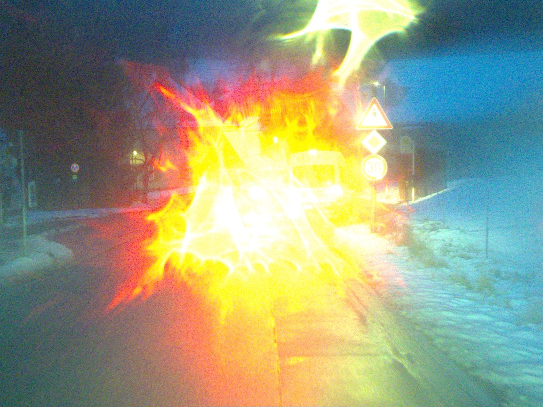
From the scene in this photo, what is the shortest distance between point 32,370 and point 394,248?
1431 centimetres

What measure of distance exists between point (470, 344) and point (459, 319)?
1986 mm

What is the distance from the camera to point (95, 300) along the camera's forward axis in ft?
51.2

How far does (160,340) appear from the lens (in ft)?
36.9

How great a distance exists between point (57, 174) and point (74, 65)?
94.6 feet

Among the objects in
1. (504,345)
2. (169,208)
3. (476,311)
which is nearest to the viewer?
(504,345)

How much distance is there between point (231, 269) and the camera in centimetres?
2181

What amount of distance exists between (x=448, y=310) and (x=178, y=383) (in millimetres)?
5262

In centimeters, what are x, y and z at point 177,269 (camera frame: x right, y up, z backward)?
(-175, -122, -2163)

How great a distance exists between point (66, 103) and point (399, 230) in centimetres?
956

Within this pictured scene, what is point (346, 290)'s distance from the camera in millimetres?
26900

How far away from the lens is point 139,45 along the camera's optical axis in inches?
2300

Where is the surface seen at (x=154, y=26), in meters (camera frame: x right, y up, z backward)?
(-5.86, 8.79, -58.01)

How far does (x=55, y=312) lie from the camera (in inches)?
573

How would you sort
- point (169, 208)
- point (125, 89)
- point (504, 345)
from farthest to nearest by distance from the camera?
point (125, 89), point (169, 208), point (504, 345)

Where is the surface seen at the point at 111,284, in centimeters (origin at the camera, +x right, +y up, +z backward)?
(-246, -124, -1784)

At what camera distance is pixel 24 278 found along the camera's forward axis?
20049mm

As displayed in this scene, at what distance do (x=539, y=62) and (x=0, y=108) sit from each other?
2153 cm

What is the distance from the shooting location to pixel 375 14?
86.9 ft

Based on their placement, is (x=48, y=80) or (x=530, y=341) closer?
(x=530, y=341)

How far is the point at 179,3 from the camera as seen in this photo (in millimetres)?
63996

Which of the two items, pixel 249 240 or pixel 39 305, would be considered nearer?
pixel 39 305

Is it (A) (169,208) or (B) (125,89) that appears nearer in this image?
(A) (169,208)
